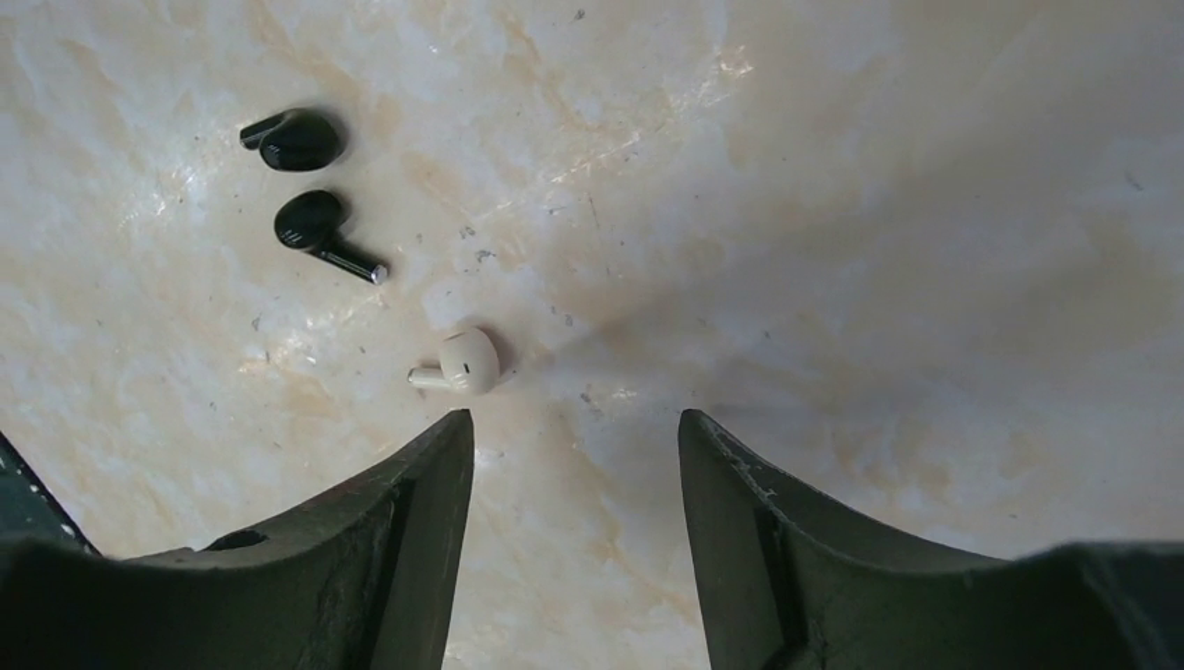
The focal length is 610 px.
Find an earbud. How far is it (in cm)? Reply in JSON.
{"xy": [467, 373], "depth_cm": 16.4}
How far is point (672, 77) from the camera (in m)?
0.128
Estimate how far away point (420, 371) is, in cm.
17.7
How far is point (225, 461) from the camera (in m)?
0.225
